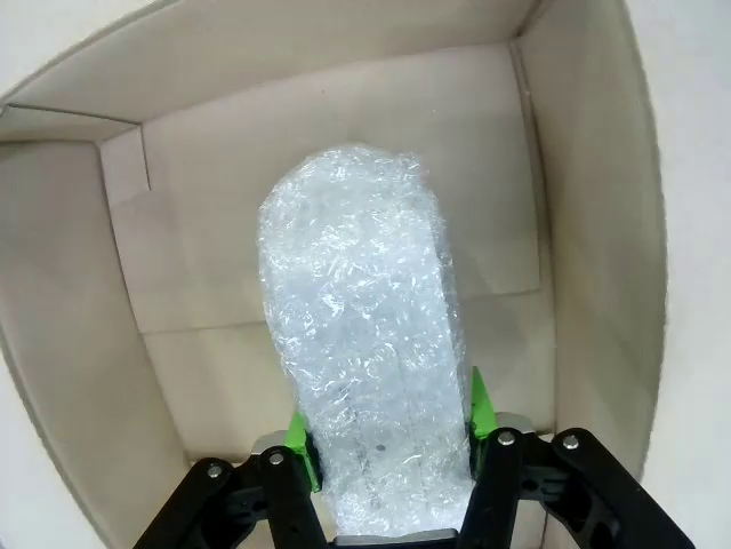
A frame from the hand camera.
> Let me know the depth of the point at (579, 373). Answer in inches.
6.8in
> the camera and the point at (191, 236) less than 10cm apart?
nope
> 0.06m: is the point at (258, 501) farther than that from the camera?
yep
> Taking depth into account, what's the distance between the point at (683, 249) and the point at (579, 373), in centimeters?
9.9cm
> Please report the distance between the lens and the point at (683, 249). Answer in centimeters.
9.0cm
